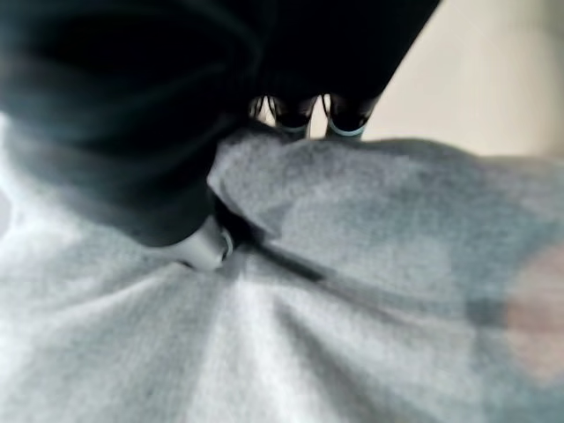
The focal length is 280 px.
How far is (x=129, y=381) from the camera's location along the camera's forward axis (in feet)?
0.281

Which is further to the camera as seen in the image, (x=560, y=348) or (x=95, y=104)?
(x=560, y=348)

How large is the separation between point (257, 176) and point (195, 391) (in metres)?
0.068

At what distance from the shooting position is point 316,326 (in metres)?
0.084

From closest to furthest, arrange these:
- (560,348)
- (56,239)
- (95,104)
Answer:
(95,104) < (560,348) < (56,239)

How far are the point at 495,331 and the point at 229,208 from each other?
0.088m

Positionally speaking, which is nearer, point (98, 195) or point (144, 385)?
point (98, 195)

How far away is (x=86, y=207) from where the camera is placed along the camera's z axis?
67 mm

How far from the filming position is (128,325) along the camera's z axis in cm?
9.3

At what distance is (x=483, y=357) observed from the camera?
0.258 ft

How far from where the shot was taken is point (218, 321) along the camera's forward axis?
0.307ft

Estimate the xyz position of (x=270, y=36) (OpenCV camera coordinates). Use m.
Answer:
(0.001, -0.042, 0.062)

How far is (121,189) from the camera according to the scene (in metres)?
0.061

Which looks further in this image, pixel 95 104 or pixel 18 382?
pixel 18 382

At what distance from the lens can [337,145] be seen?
8.4 centimetres

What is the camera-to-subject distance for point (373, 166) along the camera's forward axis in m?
0.082

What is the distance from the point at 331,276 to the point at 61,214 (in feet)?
0.315

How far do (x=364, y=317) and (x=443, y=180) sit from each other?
0.046 meters

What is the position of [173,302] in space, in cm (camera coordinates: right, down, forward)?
(-3.3, 2.7, 9.7)

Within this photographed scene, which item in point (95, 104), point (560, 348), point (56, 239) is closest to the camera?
point (95, 104)

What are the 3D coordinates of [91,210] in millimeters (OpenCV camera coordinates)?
(-43, -4, 68)

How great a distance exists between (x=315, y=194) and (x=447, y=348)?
0.189 ft

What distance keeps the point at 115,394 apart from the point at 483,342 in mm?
110
